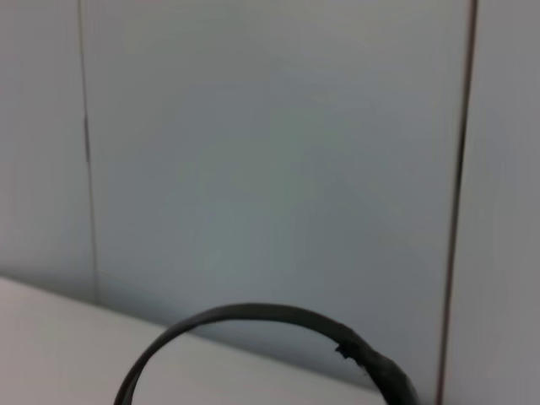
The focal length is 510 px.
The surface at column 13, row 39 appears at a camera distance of 57.7 cm.
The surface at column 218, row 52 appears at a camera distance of 44.9 cm.
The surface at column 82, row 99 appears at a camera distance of 55.0 cm.
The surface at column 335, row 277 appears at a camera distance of 42.6 cm.
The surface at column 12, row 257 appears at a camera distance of 65.5 cm.
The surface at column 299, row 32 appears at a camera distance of 40.3 cm.
